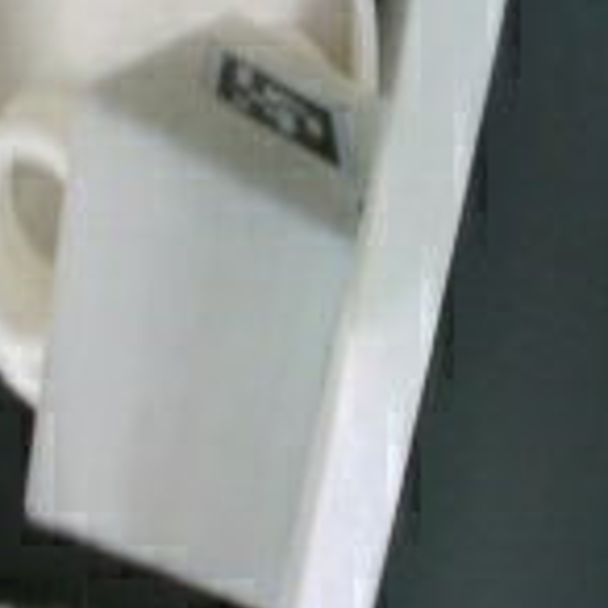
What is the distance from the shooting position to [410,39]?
0.143 meters

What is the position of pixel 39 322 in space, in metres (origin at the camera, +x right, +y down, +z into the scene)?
(-0.062, 0.002, 0.157)

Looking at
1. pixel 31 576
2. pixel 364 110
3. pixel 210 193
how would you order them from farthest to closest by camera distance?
pixel 31 576, pixel 364 110, pixel 210 193

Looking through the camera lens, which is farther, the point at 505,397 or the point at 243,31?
the point at 505,397

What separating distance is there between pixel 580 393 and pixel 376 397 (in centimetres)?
8.0

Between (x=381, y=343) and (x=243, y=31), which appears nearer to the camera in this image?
(x=243, y=31)

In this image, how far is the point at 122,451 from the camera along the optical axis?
0.293 feet

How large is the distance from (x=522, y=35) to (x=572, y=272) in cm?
4.5

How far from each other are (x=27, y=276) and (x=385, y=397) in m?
0.089

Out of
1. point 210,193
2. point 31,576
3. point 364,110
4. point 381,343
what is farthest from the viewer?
point 31,576

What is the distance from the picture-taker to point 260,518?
9.1 centimetres

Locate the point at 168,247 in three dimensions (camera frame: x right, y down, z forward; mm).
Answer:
(-17, -4, 83)

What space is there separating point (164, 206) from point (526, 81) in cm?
12.8

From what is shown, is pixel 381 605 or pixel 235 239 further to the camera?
pixel 381 605

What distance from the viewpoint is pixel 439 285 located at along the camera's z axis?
0.157m

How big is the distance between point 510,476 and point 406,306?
7.2 centimetres

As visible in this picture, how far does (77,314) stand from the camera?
85 millimetres

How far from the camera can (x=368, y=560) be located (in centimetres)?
17.3

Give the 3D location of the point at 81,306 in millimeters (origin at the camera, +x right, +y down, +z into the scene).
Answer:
(-28, 0, 84)

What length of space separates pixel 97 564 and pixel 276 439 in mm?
131

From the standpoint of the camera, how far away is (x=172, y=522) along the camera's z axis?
9.2 centimetres

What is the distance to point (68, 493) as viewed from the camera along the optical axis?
90 mm

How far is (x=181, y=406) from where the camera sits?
88 mm
